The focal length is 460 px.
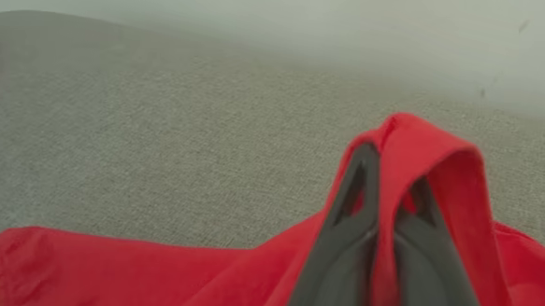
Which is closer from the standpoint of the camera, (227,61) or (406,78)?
(227,61)

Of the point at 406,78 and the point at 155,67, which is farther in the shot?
the point at 406,78

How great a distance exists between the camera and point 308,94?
0.356 metres

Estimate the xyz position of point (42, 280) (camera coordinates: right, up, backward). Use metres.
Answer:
(-0.098, -0.056, -0.235)

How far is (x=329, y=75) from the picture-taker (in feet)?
1.246

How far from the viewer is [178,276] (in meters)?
0.221

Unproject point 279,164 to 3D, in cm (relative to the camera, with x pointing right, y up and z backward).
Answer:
(0.5, -0.7, -29.4)

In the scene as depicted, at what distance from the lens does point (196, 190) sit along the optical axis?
288 mm

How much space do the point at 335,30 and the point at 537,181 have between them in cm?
31.0

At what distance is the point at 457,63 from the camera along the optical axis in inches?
17.22

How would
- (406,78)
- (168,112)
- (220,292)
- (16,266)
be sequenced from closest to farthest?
(220,292) < (16,266) < (168,112) < (406,78)

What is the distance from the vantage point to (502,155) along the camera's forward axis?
0.267 metres

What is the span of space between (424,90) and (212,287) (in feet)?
1.157

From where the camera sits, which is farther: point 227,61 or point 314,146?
point 227,61

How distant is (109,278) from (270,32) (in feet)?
1.267

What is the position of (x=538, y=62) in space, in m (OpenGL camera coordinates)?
(0.247, 0.087, -0.385)

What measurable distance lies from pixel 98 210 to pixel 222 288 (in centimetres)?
11.7

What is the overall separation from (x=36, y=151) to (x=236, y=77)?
0.463 feet

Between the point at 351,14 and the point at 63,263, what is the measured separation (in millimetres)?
354

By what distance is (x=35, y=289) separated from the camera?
23.2 cm

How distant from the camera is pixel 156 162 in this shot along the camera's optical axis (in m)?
0.314

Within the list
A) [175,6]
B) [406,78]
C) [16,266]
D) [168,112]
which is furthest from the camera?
[175,6]

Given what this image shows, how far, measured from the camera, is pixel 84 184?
310 mm
